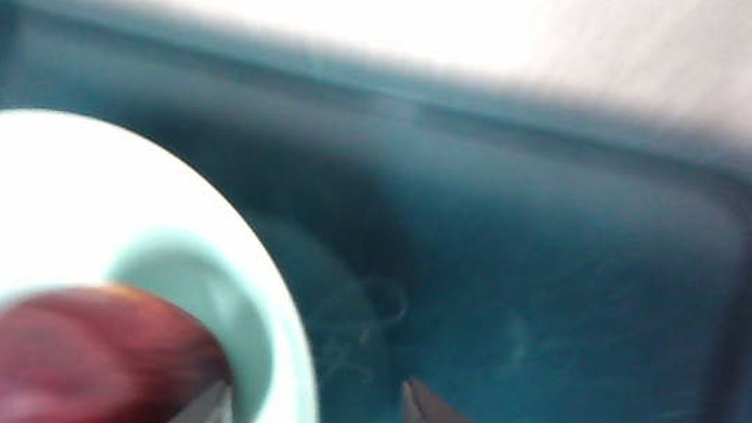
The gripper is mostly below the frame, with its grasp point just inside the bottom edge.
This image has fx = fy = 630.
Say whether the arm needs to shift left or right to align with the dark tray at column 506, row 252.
Right
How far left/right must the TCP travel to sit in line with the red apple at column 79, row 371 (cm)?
Left 5.0 centimetres
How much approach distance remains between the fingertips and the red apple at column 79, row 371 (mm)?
10 millimetres
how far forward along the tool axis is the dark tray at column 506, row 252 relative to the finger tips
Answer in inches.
2.3 inches
